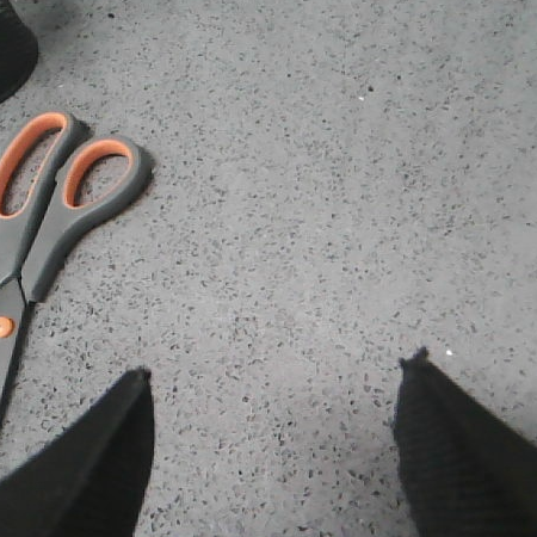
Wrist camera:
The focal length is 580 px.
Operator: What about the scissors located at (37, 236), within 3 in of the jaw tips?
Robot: No
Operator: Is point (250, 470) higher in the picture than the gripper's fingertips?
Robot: No
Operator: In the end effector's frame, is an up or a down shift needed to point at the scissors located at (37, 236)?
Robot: Down
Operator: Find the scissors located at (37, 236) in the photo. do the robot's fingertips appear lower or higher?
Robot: Lower
